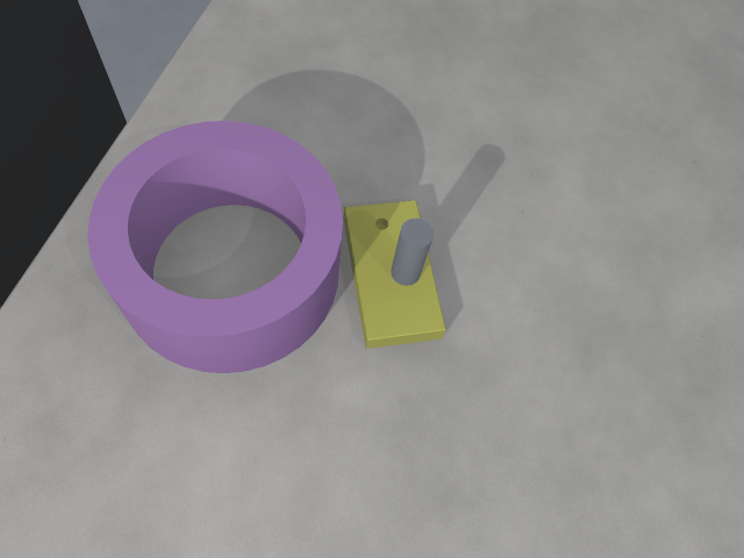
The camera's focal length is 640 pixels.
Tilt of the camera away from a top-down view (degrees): 26
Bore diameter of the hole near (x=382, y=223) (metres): 0.007
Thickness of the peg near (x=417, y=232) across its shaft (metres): 0.015
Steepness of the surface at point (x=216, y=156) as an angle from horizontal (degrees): 90
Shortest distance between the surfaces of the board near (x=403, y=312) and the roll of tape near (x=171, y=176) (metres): 0.006
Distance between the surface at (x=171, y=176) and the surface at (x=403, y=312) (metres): 0.126
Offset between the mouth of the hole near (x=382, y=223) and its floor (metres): 0.006
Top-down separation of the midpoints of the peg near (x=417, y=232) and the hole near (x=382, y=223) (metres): 0.029
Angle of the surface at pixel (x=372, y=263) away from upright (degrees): 90
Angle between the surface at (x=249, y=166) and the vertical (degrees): 0
